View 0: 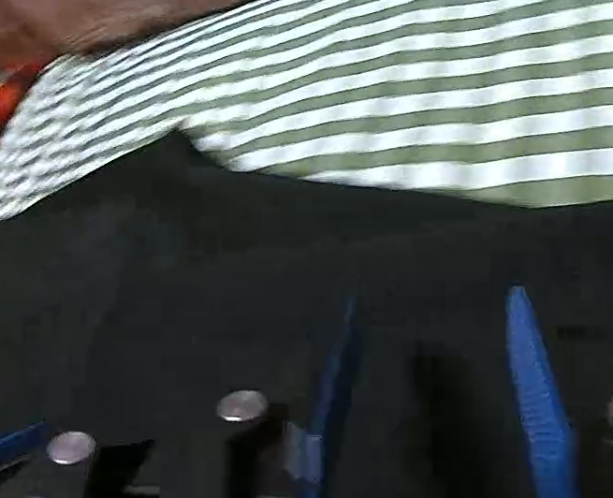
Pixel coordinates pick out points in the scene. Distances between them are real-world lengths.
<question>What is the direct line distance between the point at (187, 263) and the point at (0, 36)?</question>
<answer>680mm.</answer>
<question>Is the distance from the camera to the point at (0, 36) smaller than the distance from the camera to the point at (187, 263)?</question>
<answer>No.</answer>
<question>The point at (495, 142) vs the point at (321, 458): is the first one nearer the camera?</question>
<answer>No.</answer>
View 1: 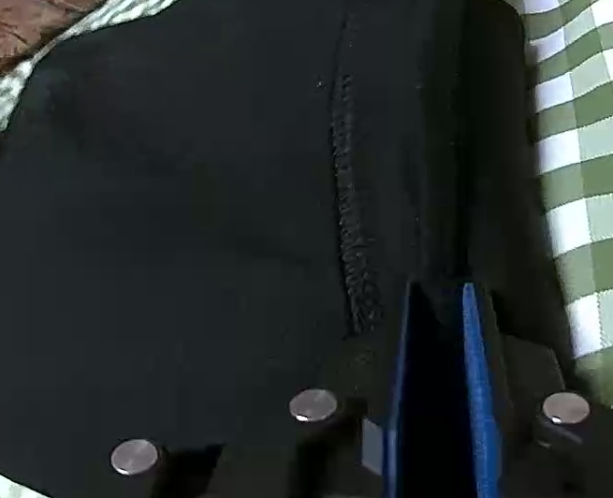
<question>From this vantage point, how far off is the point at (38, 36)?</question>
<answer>662mm.</answer>
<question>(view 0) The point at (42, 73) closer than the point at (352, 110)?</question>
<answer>No.</answer>
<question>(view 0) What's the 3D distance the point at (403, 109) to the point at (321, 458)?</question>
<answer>250mm.</answer>
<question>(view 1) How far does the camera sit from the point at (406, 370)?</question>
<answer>94mm.</answer>
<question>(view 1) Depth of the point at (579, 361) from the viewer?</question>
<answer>125mm.</answer>
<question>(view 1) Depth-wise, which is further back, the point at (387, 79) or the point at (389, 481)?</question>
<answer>The point at (387, 79).</answer>
